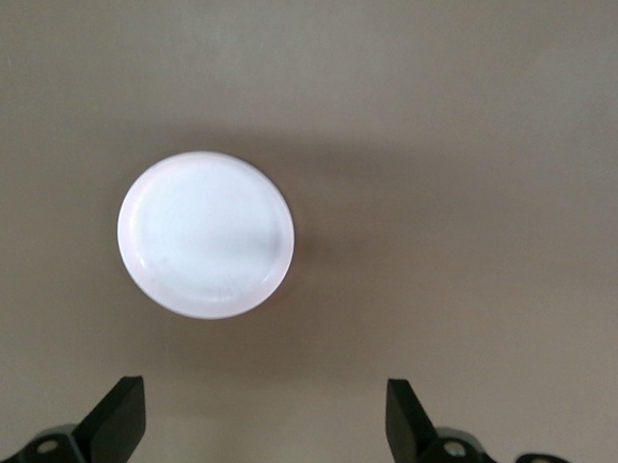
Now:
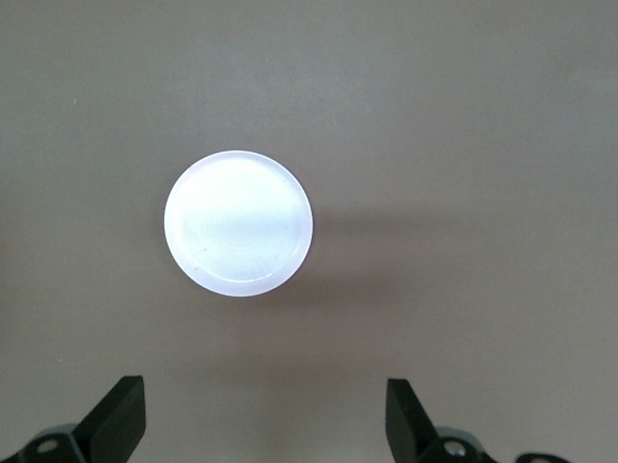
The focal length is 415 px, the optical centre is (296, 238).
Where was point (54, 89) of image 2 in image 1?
out of view
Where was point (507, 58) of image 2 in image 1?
[544, 79]
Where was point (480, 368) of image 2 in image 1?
[452, 407]
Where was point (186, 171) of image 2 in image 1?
[147, 170]
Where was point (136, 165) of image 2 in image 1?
[86, 154]
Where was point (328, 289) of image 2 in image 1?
[302, 315]
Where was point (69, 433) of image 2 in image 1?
on the gripper
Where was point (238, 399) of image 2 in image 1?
[191, 418]
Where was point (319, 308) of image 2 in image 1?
[290, 334]
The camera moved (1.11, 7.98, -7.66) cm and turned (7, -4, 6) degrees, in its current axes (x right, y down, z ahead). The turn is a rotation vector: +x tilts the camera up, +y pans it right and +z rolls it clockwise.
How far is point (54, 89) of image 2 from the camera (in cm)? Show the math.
Match in image 1: out of view, so can't triangulate
Depth: about 50.0 cm
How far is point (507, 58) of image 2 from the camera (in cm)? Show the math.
Match in image 1: (544, 79)
Lens distortion: small
Corrected for the turn = (544, 79) rotated by (-7, 4, -6) degrees = (558, 103)
Disparity in x = 558 - 507 = 51 px
Pixels from centre = 558 - 296 = 262 px
Depth = (focal length * move right - pixels from centre * move ahead) / disparity = (415 * 1.11 - 262 * (-7.66)) / 51 = (460.65 - (-2006.92)) / 51 = 2467.57 / 51 = 48.4 cm
